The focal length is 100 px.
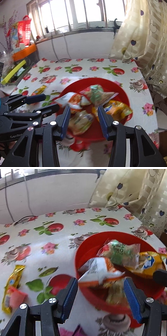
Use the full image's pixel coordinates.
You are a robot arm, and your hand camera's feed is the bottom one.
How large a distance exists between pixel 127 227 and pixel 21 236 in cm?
44.5

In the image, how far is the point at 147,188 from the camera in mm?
358

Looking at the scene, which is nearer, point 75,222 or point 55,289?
point 55,289

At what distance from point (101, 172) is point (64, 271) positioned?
53.3 centimetres

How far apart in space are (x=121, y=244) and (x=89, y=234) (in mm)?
159

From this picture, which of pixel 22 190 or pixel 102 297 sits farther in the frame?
pixel 22 190

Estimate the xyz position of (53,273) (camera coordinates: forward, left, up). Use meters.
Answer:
(0.250, 0.077, -0.052)

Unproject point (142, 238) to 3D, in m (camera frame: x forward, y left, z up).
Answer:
(0.358, -0.230, 0.055)

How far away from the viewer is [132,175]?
1.448 feet

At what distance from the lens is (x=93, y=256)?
28.3cm

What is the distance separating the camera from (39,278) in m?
0.24

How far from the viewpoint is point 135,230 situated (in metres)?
0.40

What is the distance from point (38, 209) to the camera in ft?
1.71

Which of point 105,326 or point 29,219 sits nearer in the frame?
point 105,326

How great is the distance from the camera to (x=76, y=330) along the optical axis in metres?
0.14

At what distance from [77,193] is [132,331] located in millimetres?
625

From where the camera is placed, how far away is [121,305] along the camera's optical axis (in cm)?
16.7
